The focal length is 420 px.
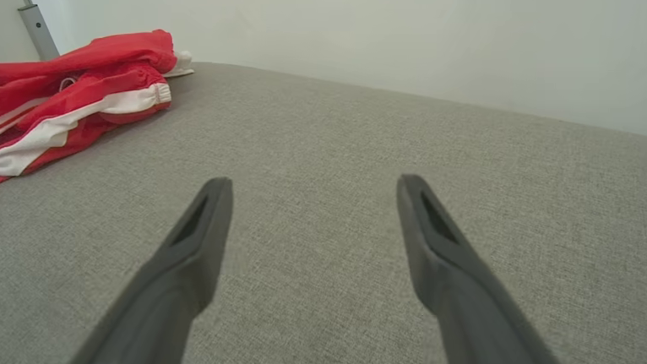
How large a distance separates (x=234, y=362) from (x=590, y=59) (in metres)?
0.458

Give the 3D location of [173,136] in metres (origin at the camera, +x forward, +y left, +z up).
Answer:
(0.372, 0.134, 0.041)

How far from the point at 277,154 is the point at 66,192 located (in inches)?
6.66

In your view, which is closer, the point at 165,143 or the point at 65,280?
the point at 65,280

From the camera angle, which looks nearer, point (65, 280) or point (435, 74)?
point (65, 280)

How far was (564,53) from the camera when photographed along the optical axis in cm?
44.3

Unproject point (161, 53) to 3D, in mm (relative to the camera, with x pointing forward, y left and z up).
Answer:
(418, 166, 132)

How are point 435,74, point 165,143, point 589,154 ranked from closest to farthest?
1. point 589,154
2. point 165,143
3. point 435,74

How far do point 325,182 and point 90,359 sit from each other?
0.233m

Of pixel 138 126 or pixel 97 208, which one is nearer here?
pixel 97 208

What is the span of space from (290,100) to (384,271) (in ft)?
0.773

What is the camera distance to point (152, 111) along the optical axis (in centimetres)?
40.8

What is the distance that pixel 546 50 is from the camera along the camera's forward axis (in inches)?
17.74

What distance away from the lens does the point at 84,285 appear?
0.840 ft

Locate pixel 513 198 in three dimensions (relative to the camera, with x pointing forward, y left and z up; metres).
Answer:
(0.262, -0.120, -0.010)

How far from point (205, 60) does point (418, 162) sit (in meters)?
0.589

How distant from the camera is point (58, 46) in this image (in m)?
0.944

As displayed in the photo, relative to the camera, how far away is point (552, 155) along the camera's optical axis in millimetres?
301

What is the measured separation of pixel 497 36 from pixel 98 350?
51.2 centimetres

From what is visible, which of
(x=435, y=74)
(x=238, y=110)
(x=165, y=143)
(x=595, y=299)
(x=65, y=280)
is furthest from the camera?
(x=435, y=74)

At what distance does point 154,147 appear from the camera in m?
0.362

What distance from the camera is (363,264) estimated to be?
0.765 ft

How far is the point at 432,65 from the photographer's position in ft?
1.752
